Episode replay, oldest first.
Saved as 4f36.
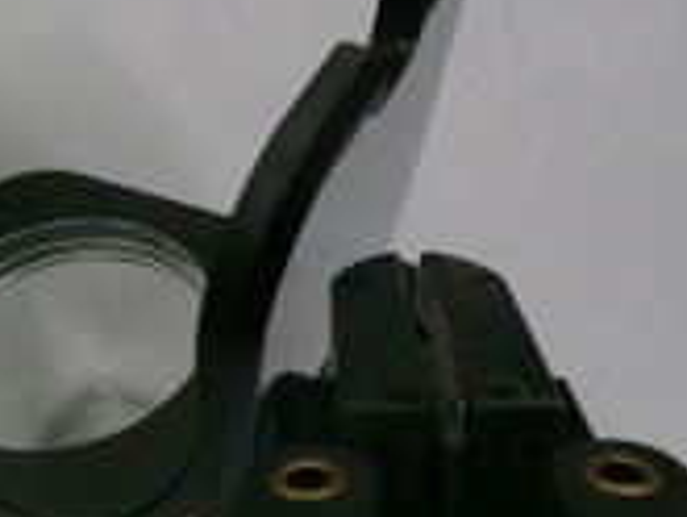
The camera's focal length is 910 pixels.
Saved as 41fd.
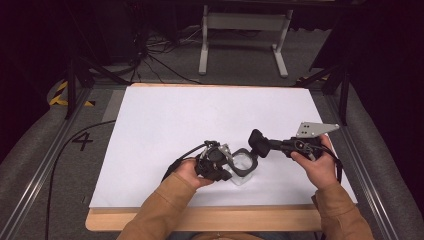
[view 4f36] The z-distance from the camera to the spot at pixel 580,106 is 34 cm.
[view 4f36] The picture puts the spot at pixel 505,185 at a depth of 31 cm.
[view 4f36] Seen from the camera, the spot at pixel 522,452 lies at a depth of 8 cm.
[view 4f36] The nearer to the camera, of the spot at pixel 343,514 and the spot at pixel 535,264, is the spot at pixel 343,514.
